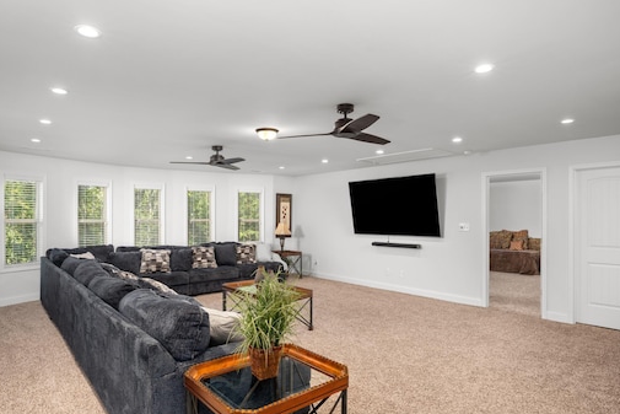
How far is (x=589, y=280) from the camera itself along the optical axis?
5.17 m

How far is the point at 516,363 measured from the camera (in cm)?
378

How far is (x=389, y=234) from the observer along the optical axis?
24.1 ft

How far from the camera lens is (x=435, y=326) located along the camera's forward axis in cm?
496

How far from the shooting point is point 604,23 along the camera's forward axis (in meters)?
2.13

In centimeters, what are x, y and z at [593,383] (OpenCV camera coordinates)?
(238, 149, 334)

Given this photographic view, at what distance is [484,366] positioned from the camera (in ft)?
12.0

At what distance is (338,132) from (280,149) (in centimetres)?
238

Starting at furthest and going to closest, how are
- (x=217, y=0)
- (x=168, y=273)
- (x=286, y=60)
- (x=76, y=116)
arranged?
1. (x=168, y=273)
2. (x=76, y=116)
3. (x=286, y=60)
4. (x=217, y=0)

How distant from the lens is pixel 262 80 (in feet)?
9.40

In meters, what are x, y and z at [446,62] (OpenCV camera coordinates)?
(0.88, -0.94, 2.59)

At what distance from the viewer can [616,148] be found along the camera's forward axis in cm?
494

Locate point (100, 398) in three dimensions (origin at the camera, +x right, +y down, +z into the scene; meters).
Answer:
(-1.56, 1.42, 2.76)

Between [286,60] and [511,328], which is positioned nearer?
[286,60]

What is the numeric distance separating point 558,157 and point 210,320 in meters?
5.14

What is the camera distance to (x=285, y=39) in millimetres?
2233

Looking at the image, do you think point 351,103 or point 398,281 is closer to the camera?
point 351,103

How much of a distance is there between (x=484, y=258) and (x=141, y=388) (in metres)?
5.46

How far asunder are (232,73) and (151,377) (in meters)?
2.00

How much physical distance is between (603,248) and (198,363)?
207 inches

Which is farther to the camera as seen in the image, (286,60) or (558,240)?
(558,240)

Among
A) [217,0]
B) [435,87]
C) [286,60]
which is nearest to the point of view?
[217,0]

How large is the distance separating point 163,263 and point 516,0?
20.4 feet
